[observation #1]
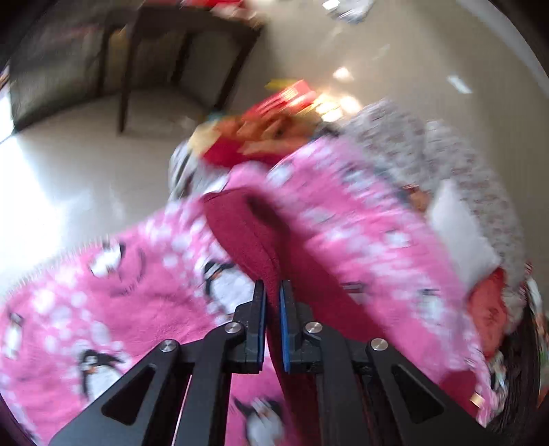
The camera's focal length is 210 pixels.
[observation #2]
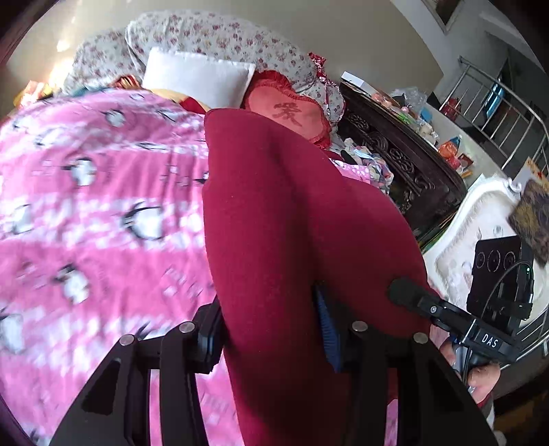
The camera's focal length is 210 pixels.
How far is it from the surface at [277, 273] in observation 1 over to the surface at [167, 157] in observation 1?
1204 mm.
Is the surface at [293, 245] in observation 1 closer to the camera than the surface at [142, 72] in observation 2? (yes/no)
Yes.
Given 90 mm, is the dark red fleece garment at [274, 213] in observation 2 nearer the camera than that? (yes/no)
No.
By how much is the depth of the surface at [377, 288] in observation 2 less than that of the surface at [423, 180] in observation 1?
473 mm.
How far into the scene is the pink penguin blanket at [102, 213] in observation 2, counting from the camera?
187 mm.
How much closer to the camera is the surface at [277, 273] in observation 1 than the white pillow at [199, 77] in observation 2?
421 mm.
